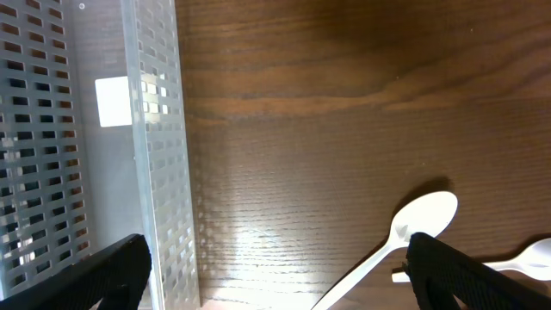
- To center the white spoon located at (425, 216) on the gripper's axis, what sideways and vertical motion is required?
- 131 mm to the right; 78 mm down
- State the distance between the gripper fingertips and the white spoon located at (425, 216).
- ~197 mm
